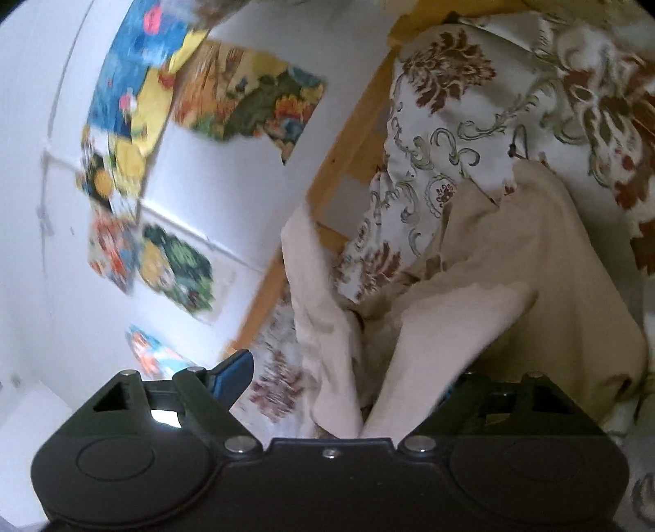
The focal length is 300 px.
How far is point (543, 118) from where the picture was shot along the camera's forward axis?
0.189 m

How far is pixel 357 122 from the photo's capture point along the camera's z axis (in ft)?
1.932

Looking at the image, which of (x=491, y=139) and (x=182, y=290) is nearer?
(x=491, y=139)

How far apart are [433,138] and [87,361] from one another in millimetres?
1821

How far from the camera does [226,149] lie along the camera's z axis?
0.702 meters

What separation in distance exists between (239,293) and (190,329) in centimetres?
27.8

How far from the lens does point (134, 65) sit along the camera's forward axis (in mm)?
572

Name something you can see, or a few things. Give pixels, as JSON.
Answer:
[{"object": "garment", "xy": [450, 327]}]

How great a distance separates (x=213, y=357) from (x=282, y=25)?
108.2cm

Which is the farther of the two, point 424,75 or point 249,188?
point 249,188

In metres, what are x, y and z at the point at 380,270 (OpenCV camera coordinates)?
(0.075, -0.019, 0.475)

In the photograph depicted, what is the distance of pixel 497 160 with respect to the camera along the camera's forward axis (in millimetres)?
255

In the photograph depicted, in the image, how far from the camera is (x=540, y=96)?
198mm

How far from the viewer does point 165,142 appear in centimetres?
69.6

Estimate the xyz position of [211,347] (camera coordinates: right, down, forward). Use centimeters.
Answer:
(-43.2, 23.2, 103.1)

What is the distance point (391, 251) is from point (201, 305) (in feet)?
2.371

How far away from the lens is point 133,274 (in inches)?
36.20

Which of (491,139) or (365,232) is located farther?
(365,232)
